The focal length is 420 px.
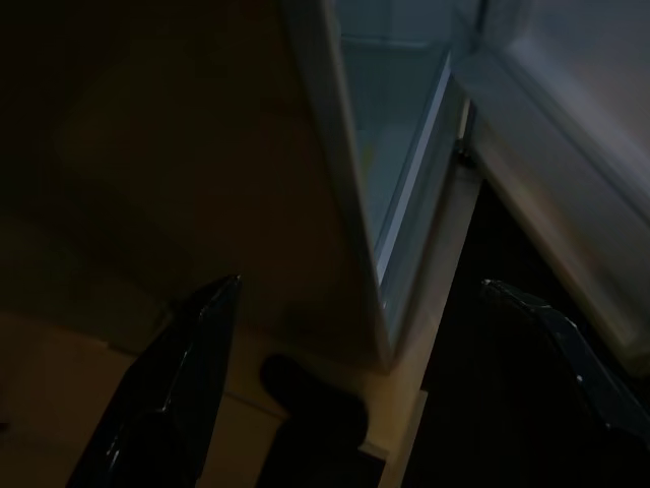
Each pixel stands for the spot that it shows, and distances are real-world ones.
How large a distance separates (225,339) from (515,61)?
39.7 cm

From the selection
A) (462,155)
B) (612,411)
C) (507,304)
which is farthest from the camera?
(462,155)

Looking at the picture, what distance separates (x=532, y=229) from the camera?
1.536 feet

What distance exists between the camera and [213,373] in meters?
0.09

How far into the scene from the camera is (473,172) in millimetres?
537

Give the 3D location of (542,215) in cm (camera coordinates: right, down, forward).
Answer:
(23.1, -3.0, 44.8)

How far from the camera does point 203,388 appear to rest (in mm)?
81

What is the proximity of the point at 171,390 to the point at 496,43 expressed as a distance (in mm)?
417

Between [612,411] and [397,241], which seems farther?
[397,241]

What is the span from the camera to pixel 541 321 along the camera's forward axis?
81 millimetres

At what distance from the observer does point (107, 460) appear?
0.06 metres

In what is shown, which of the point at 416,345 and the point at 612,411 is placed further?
the point at 416,345

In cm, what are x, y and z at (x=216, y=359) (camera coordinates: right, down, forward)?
(-2.4, 2.5, 8.9)

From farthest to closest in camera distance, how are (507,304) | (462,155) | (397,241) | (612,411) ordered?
(462,155) → (397,241) → (507,304) → (612,411)

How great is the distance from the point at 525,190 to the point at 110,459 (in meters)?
0.48

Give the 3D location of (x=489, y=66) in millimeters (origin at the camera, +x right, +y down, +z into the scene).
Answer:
(152, -167, 394)

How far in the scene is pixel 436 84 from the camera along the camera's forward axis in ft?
1.30

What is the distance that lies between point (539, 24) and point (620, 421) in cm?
39.8

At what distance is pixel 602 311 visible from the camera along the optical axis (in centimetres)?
41.4

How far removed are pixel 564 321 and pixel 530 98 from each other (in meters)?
0.35

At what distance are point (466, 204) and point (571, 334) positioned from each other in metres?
0.47

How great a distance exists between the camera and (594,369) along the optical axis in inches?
2.82

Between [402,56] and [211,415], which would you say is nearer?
[211,415]
